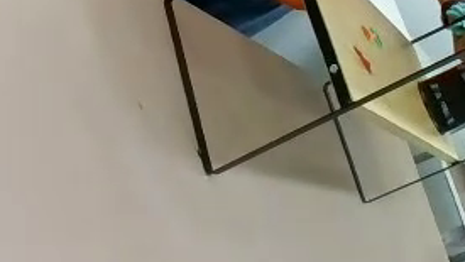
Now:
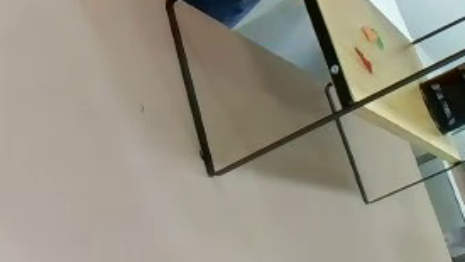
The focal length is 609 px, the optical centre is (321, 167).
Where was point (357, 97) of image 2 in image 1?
[356, 96]
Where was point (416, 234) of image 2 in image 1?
[414, 233]
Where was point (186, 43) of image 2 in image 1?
[185, 41]
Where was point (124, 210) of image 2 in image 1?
[122, 209]
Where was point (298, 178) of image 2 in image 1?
[296, 177]
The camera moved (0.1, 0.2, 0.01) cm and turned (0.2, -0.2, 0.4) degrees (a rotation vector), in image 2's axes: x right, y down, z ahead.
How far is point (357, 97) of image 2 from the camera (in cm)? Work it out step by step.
Match in image 1: (356, 96)
Lens distortion: small
Corrected for the turn = (356, 96) rotated by (-0.2, 0.2, -0.4) degrees = (358, 98)
Shift in x = 358 − 357 = 1 px, too small to triangulate
Depth ≈ 53.2 cm
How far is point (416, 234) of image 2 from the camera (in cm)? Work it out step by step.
Match in image 1: (414, 233)
Lens distortion: small
Corrected for the turn = (414, 233) rotated by (-0.2, 0.2, -0.4) degrees = (417, 235)
Shift in x = 417 − 416 = 1 px, too small to triangulate
Depth ≈ 113.4 cm
